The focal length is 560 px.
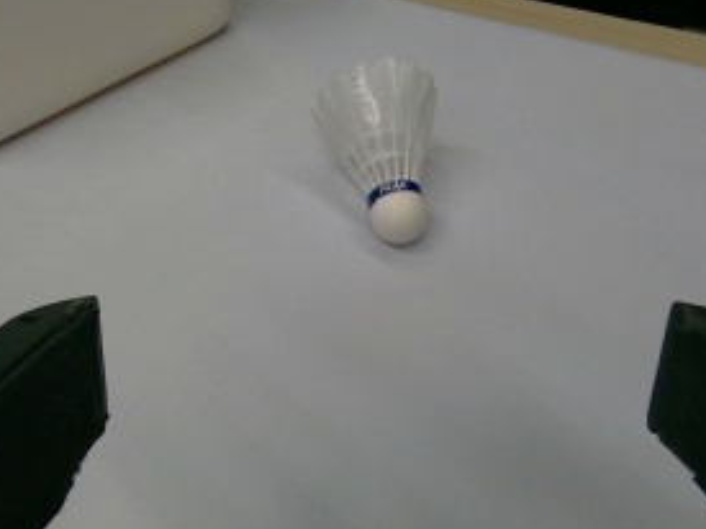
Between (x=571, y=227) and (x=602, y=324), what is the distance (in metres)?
0.056

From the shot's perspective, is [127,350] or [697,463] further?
[127,350]

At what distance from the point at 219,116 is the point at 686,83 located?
0.277m

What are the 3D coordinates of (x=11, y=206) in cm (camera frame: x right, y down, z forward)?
(-18.7, -3.2, 29.4)

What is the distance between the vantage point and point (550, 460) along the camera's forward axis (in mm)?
178

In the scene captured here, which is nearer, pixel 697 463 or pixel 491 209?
pixel 697 463

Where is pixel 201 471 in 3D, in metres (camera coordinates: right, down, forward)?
(-0.051, 0.069, 0.182)

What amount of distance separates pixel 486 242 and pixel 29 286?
0.210 metres

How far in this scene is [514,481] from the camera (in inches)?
6.84

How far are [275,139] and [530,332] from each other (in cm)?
18.3

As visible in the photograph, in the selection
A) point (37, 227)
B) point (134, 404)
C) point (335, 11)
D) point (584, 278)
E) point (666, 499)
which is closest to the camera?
point (666, 499)

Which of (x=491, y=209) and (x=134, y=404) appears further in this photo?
(x=491, y=209)

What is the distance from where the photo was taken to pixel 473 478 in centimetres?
17.5

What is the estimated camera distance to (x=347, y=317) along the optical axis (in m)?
0.224

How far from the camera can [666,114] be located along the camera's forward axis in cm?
31.3

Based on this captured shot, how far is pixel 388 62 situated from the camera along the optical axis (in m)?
0.257

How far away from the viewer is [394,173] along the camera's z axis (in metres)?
0.248

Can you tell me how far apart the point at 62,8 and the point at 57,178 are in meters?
0.105

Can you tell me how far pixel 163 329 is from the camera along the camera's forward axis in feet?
0.744

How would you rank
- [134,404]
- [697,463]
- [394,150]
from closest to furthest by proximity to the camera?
1. [697,463]
2. [134,404]
3. [394,150]

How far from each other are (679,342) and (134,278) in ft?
0.728

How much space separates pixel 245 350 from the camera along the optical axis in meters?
0.216

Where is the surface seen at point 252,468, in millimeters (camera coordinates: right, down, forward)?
(-33, 68, 182)
